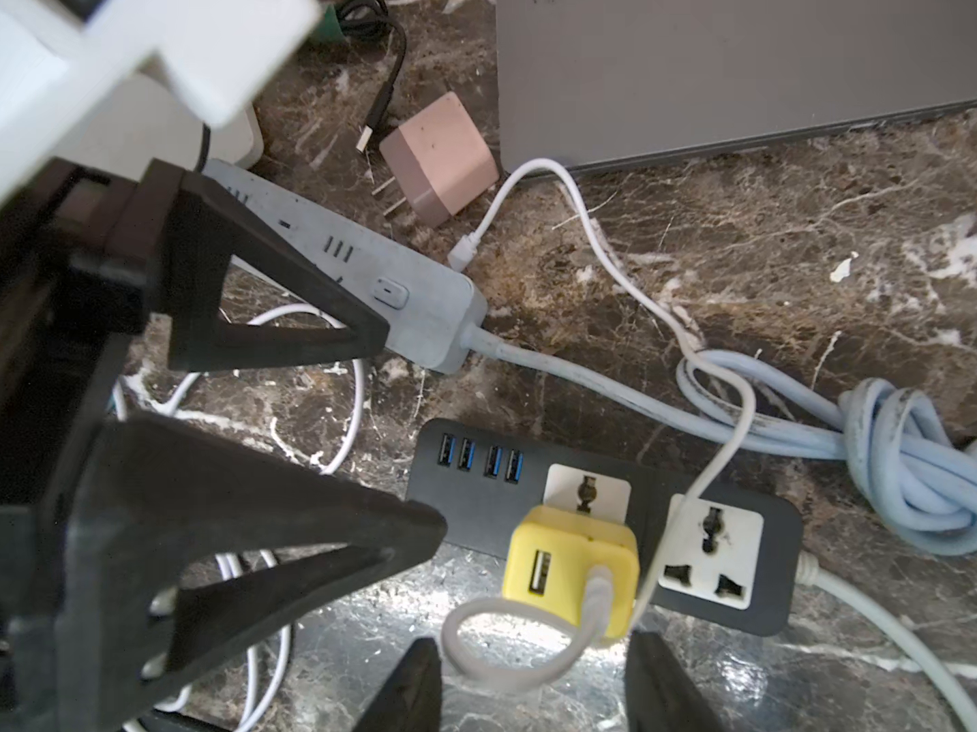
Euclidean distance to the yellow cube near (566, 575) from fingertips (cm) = 5.0
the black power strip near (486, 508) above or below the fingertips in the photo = above
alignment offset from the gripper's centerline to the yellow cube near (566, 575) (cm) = right: 0.9 and down: 2.3
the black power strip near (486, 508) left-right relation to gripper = left
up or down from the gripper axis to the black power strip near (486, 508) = down
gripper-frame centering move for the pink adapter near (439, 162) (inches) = left: 1.9 and up: 3.3
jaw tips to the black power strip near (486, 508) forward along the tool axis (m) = 0.091
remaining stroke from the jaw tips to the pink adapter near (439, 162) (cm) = 17.9
